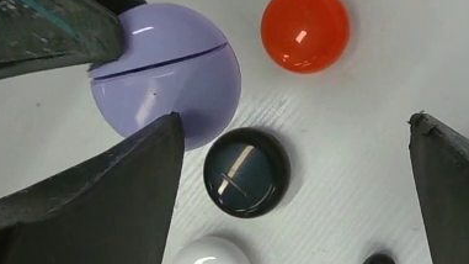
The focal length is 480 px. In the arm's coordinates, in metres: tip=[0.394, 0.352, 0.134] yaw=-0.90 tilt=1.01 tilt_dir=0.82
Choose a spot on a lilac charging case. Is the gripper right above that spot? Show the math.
Lilac charging case: at (176, 67)
Going straight down, the gripper lands at: (345, 122)
Offset right in the picture ≈ -0.033 m
Offset up in the picture ≈ 0.017 m
Picture right, in the arm's axes = (cos(yaw), sin(yaw)) = (cos(-0.90), sin(-0.90)) = (0.622, -0.783)
Picture up, in the arm's axes = (-sin(yaw), cos(yaw)) = (0.783, 0.622)
Move = offset right * picture right + offset up * picture up = -0.033 * (0.622, -0.783) + 0.017 * (0.783, 0.622) = (-0.007, 0.036) m
Target = tip + move = (0.394, 0.352) + (-0.007, 0.036) = (0.387, 0.388) m
Distance to move = sqrt((-0.007)^2 + 0.036^2) = 0.037 m
Lined up (within 0.02 m)? 0.037 >= 0.02, so no
